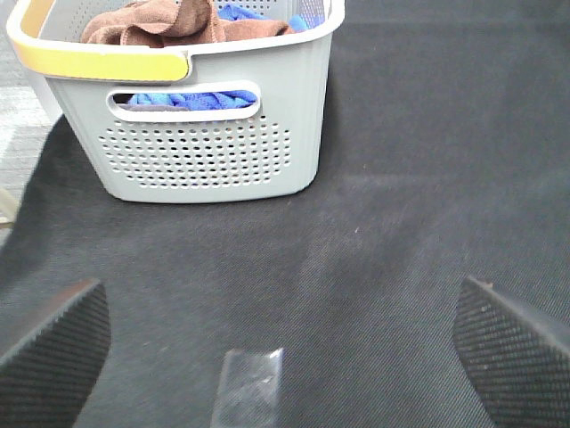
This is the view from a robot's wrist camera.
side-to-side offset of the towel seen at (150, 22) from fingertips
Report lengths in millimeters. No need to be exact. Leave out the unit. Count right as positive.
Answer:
-130
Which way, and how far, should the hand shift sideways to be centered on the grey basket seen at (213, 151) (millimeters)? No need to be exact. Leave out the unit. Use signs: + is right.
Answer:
-61
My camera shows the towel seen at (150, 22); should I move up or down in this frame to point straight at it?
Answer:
up
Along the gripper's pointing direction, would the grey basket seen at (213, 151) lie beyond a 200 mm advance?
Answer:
yes
